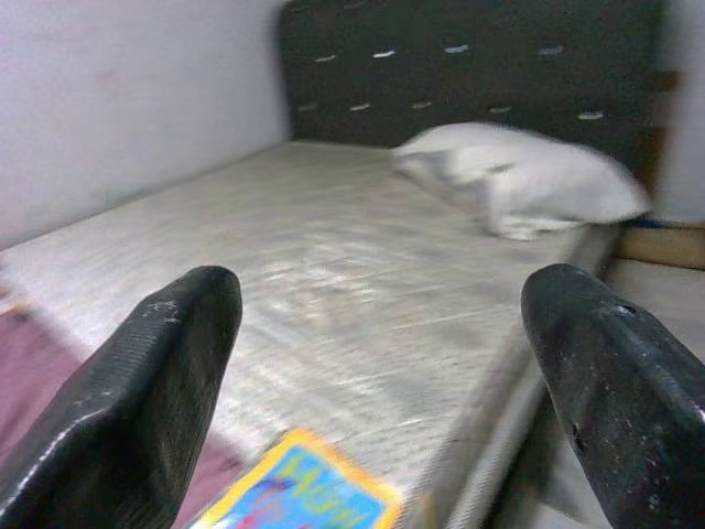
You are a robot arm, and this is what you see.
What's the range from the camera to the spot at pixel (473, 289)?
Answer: 82.3cm
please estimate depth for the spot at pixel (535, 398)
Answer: 70.2cm
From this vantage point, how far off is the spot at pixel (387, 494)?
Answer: 49.7cm
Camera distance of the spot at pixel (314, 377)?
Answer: 67.6cm
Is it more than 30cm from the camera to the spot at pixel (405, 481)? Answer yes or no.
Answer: yes
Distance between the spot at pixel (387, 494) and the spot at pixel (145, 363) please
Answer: 50.2cm
